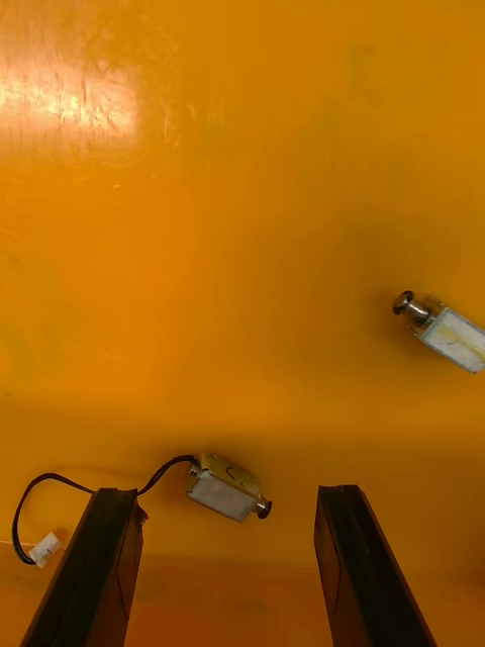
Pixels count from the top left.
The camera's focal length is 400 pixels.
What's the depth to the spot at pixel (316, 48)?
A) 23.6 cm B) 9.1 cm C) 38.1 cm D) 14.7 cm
B)
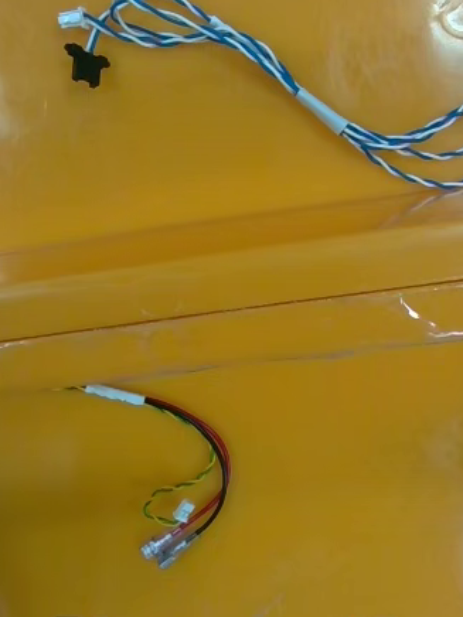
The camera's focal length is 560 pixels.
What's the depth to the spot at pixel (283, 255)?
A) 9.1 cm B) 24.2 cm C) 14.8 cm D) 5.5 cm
C)
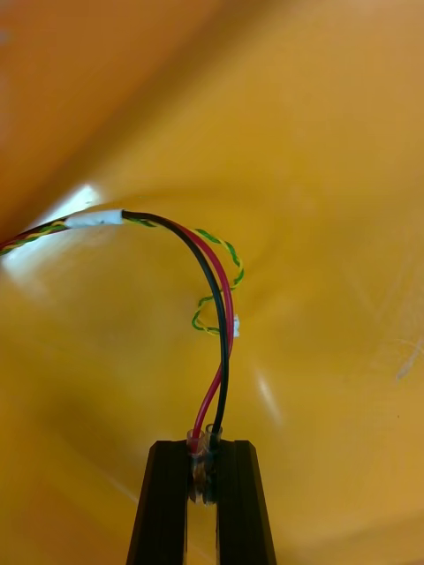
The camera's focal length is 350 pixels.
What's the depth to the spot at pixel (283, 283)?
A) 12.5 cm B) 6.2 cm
A)
